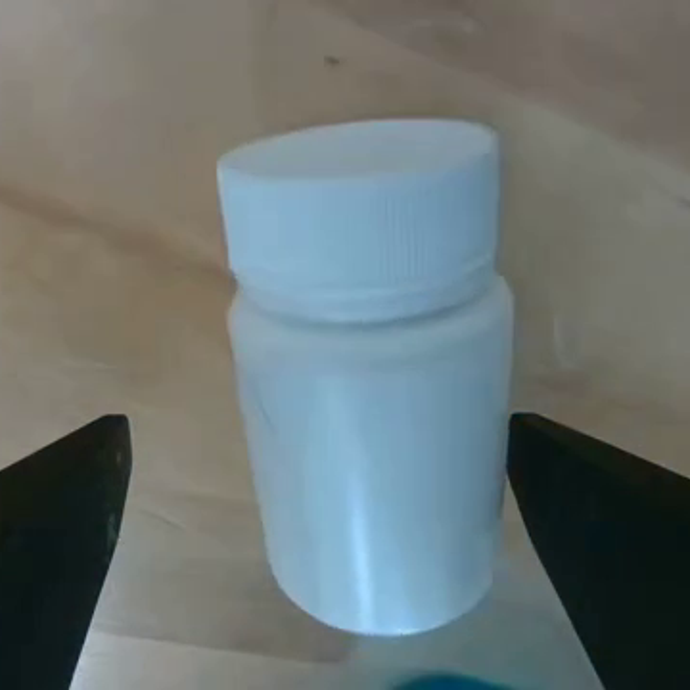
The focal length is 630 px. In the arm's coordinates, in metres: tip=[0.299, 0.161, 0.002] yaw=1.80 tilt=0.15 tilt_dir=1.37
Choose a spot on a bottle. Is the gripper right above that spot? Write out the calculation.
Bottle: pixel (368, 319)
Spot straight below the gripper: (333, 446)
Gap right in the picture: about -0.002 m
Gap up in the picture: about 0.033 m
Picture right, in the arm's axes = (cos(yaw), sin(yaw)) = (cos(1.80), sin(1.80)) = (-0.227, 0.974)
Picture up, in the arm's axes = (-sin(yaw), cos(yaw)) = (-0.974, -0.227)
Move = gap right * picture right + gap up * picture up = -0.002 * (-0.227, 0.974) + 0.033 * (-0.974, -0.227) = (-0.032, -0.009) m
Target = tip + move = (0.299, 0.161) + (-0.032, -0.009) = (0.267, 0.152) m
Distance to move = sqrt((-0.032)^2 + (-0.009)^2) = 0.033 m
Lined up (within 0.02 m)? 0.033 >= 0.02, so no
